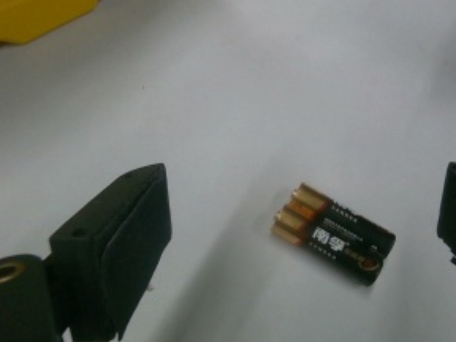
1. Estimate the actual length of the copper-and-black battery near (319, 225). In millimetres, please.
49
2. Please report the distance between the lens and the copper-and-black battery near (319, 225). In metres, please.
0.150
